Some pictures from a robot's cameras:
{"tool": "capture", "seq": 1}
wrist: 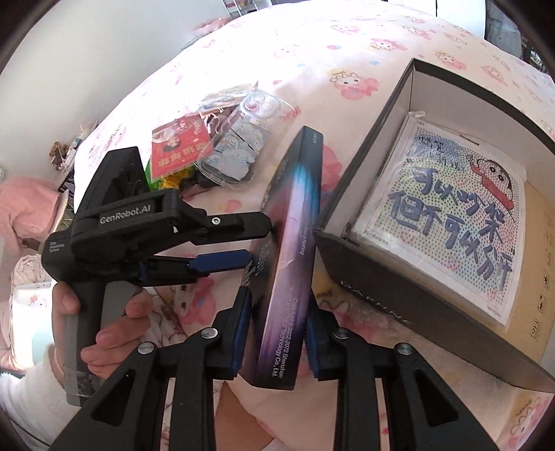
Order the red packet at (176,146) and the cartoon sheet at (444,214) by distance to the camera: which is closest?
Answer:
The cartoon sheet, by the look of it.
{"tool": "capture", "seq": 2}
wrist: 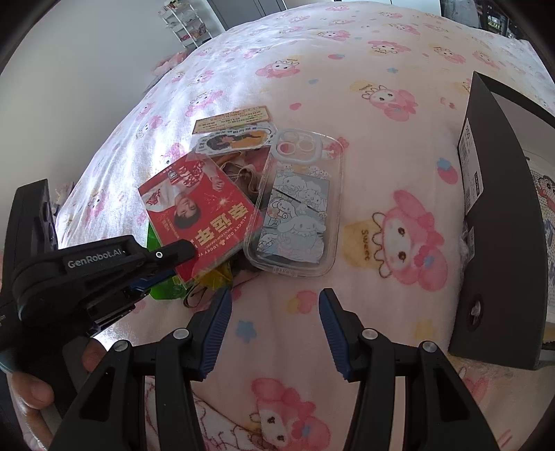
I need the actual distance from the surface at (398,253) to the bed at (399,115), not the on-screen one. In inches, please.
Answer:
Close to 6.9 in.
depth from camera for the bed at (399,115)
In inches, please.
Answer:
7.8 in, roughly.
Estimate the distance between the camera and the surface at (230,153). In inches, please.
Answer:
It's roughly 8.8 in from the lens.
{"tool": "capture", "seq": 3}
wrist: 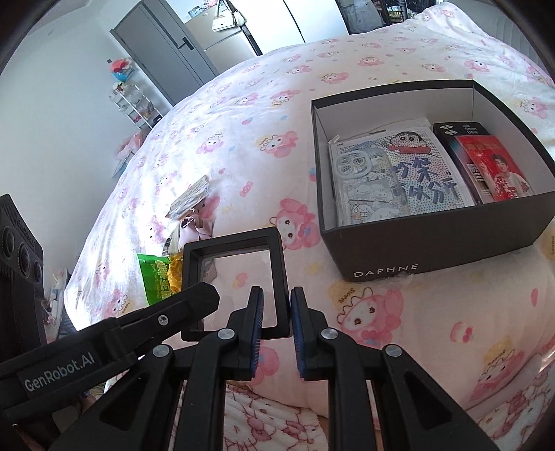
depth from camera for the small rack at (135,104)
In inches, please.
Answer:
It's about 67.9 in away.
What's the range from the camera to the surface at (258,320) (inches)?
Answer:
Roughly 3.6 in.
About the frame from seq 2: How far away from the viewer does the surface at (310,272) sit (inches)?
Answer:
Maybe 7.0 in.
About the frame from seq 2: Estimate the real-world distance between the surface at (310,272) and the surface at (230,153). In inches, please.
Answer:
It's about 6.1 in.
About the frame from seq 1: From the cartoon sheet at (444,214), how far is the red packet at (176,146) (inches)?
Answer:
The distance is about 12.9 in.
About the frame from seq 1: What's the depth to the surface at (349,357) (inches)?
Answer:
About 2.5 in from the camera.
